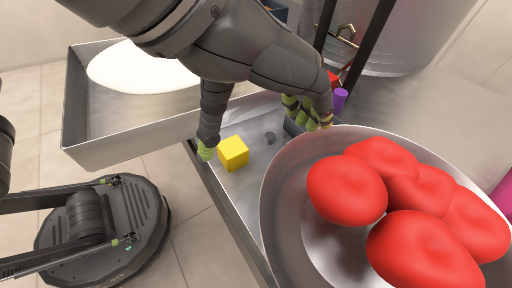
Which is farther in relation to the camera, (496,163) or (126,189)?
(126,189)

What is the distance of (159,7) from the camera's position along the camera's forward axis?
0.066 metres

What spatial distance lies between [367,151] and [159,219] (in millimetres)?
965

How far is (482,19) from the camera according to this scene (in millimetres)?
1033

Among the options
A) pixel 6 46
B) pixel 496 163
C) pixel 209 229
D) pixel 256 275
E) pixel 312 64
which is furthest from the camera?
pixel 6 46

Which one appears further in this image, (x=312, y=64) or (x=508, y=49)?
(x=508, y=49)

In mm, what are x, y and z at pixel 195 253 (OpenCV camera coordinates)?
(-324, 587, 1068)

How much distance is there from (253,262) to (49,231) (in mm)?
1048

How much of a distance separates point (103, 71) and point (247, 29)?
0.482 metres

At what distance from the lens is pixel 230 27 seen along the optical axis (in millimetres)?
82

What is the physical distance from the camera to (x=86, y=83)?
578mm

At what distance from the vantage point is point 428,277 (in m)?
0.184

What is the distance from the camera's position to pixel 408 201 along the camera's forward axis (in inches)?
9.44

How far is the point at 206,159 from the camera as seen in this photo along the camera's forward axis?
0.196m

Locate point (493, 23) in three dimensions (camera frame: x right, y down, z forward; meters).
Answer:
(1.202, -0.610, 1.009)

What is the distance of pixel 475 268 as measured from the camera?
0.194 metres

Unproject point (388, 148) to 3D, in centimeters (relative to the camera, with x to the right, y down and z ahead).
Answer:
(19.0, 0.6, 28.6)

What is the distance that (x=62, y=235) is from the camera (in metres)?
0.870

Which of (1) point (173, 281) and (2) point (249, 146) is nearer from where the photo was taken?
(2) point (249, 146)

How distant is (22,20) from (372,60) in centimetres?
298.7

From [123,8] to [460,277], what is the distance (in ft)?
1.013

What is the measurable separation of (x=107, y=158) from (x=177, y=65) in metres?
0.244

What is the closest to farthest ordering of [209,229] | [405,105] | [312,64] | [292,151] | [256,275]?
[312,64] < [292,151] < [256,275] < [405,105] < [209,229]
